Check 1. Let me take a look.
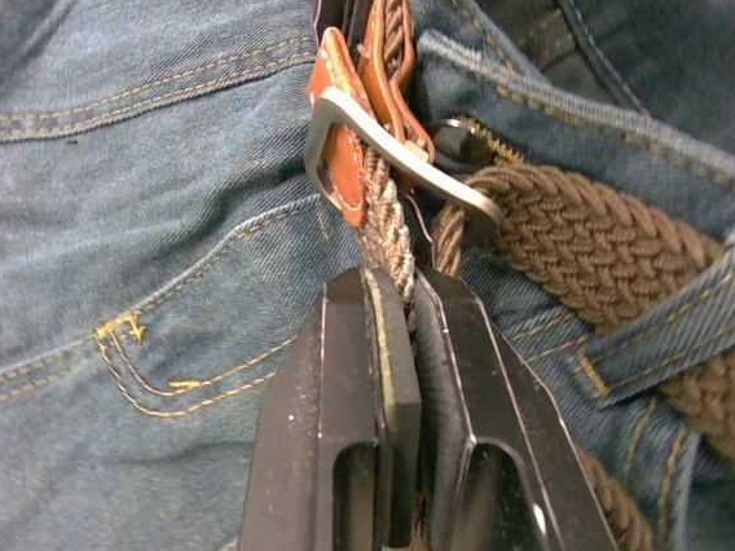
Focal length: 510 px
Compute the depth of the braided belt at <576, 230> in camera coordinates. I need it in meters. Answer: Its depth is about 0.092 metres.
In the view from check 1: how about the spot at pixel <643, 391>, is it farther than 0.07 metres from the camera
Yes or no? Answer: Yes.
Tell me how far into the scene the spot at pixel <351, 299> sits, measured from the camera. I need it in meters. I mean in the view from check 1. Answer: It's 0.074 metres away.
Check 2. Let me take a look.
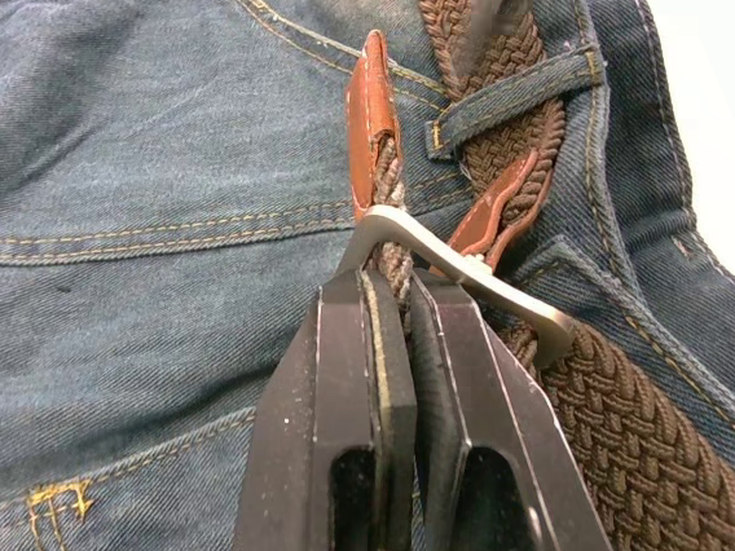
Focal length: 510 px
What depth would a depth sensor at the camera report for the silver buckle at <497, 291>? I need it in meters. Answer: I'd estimate 0.088 metres.
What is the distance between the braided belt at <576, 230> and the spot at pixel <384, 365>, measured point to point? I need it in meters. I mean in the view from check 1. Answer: Approximately 0.048 metres.
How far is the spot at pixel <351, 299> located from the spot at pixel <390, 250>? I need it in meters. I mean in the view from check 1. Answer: ~0.015 metres
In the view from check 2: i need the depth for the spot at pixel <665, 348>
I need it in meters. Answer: 0.100 metres or so.
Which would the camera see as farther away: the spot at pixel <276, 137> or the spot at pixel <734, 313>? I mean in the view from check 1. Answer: It would be the spot at pixel <276, 137>.
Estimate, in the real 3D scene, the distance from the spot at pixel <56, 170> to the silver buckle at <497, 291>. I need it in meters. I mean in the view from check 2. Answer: That's roughly 0.153 metres.
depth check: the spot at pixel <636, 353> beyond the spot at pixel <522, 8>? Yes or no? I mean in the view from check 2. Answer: No.
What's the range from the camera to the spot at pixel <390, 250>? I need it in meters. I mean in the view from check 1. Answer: The spot at pixel <390, 250> sits about 0.086 metres away.
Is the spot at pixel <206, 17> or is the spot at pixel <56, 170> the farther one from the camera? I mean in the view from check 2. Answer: The spot at pixel <206, 17> is the more distant one.
